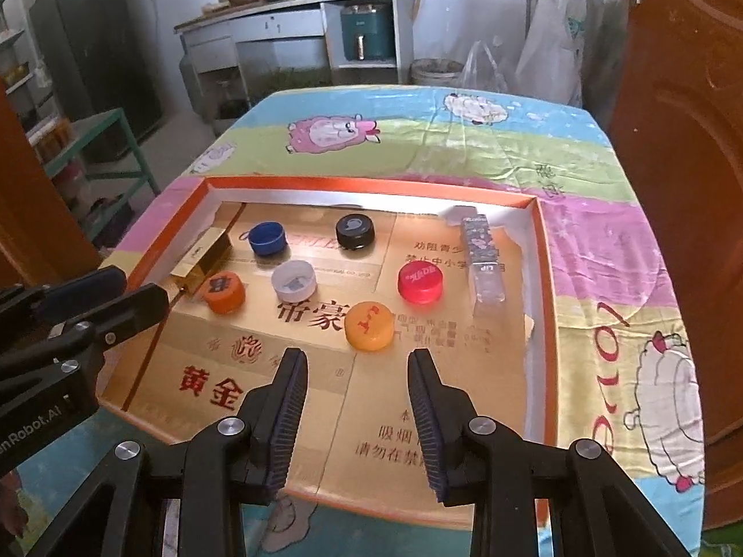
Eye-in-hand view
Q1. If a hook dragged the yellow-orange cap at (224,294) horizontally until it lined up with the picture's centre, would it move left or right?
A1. right

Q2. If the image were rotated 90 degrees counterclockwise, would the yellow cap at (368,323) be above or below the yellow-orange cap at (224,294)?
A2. above

